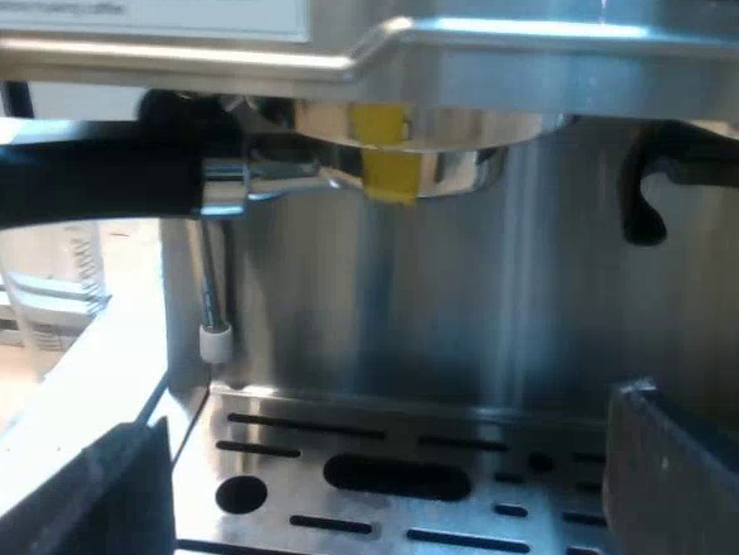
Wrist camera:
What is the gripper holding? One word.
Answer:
Nothing
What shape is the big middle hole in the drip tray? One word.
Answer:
Oval
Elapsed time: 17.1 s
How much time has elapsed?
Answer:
The elapsed time is 17.1 s.
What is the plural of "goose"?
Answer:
Geese
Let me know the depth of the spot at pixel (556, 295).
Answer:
About 29.6 centimeters
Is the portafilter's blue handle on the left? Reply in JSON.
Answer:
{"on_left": true, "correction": "The handle is black, not blue."}
